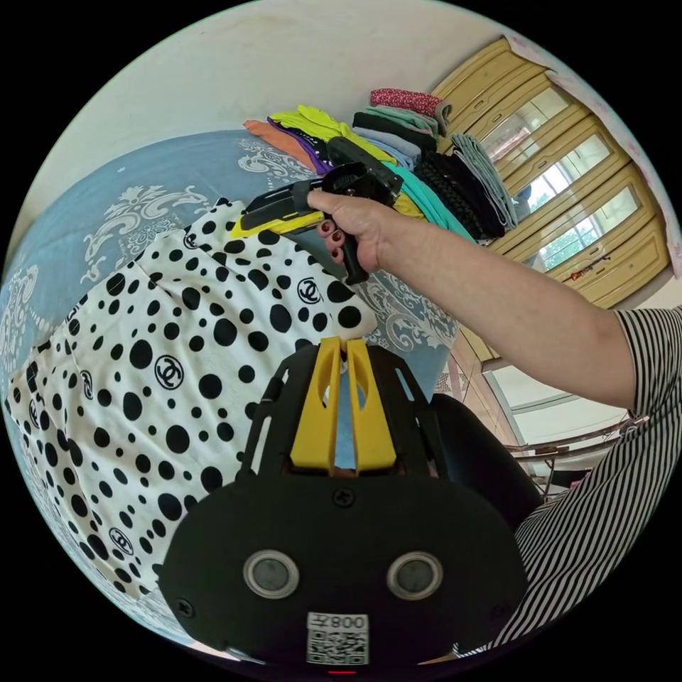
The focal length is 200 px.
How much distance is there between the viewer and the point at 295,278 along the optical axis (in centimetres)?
30.0

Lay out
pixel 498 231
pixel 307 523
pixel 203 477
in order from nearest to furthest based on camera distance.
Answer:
1. pixel 307 523
2. pixel 203 477
3. pixel 498 231

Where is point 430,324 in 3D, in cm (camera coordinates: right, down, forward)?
(22.5, -6.0, 48.0)

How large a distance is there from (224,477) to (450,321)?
618 mm

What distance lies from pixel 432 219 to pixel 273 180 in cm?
45.8

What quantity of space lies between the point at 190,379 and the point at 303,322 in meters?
0.179

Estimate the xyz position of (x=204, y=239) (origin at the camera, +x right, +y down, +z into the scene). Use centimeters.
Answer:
(-23.7, -18.6, 26.5)

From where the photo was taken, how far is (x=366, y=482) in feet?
0.167

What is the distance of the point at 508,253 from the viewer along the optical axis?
1.185 meters

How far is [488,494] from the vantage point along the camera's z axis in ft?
0.875

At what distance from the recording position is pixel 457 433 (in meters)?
0.348

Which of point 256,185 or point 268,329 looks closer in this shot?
point 268,329

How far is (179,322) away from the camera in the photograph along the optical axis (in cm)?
21.9

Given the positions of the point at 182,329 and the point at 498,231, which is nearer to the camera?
the point at 182,329

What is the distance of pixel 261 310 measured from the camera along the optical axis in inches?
11.13

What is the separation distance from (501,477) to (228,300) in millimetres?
592

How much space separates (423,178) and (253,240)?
0.994m

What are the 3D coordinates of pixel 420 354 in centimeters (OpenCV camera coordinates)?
(17.4, 1.5, 42.4)

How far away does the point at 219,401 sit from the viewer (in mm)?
224

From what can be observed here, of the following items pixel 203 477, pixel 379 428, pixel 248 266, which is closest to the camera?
pixel 379 428

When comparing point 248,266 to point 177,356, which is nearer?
point 177,356

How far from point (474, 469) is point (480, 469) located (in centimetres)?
1.5

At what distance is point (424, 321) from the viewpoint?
471 mm
